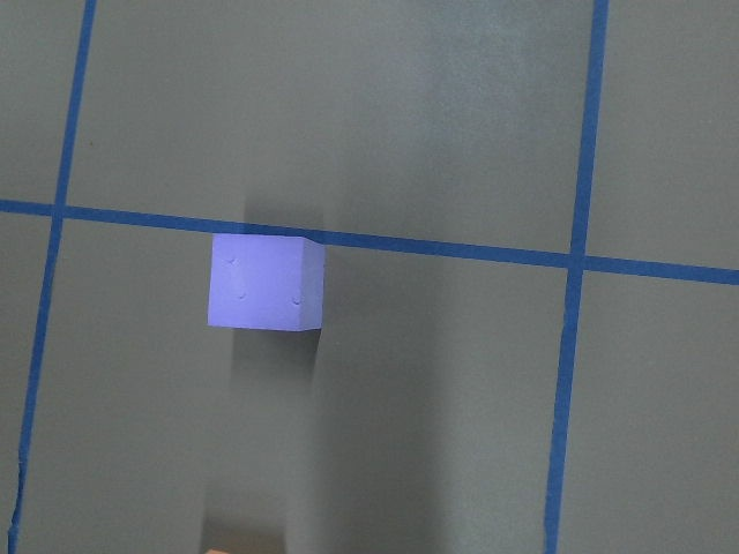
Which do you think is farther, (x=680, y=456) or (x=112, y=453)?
(x=112, y=453)

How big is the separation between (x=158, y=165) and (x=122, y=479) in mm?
245

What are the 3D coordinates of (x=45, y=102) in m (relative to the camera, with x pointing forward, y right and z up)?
(0.437, -0.267, 0.143)

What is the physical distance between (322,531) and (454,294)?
196 millimetres

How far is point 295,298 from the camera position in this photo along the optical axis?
1.106 feet

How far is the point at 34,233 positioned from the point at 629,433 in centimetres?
47.7

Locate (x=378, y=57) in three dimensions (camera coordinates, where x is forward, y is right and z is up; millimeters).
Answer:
(400, 6, 164)

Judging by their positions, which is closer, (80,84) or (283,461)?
(283,461)

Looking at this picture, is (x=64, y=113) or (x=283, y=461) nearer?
(x=283, y=461)

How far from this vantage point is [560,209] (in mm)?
376

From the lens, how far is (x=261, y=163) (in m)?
0.41

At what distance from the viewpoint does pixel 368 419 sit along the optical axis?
0.39m

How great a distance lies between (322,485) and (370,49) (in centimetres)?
32.6

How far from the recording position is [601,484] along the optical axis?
14.25 inches

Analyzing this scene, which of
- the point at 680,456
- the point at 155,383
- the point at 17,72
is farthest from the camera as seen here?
the point at 17,72

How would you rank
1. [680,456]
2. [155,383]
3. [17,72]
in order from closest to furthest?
[680,456], [155,383], [17,72]

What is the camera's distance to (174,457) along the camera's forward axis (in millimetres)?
404

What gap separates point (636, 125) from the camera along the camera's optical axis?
1.220 ft

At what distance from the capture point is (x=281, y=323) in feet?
1.11

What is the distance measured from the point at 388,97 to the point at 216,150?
139 mm

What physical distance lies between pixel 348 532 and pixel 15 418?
0.920 feet

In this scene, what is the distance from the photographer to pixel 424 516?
377 mm

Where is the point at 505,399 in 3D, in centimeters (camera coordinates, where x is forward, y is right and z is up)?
(37.4, 9.5, -8.8)
